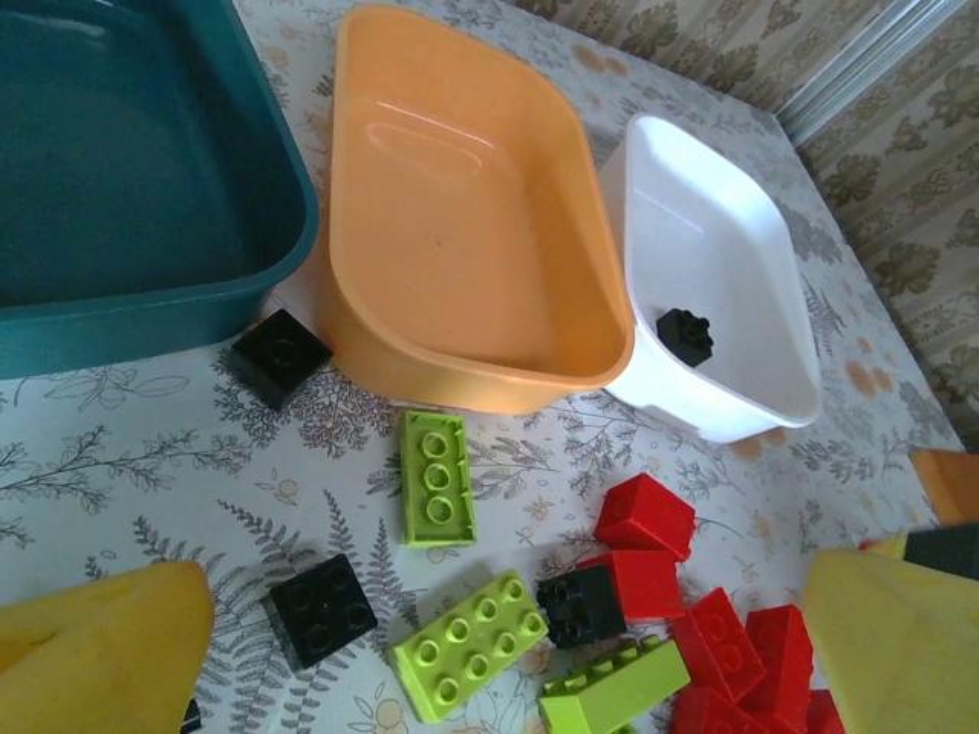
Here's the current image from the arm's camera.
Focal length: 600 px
> If the square black brick at 277,355 were in the middle of the frame, which direction, right or left, would the camera turn to put the lego at 444,664 there instead?
right
> Tallying items from right to left across the image, does the lego at 444,664 get tallied before the square black brick at 277,355?
yes
> Rotate this image 180 degrees: would the lego at 444,664 then appear lower than the square black brick at 277,355?
no
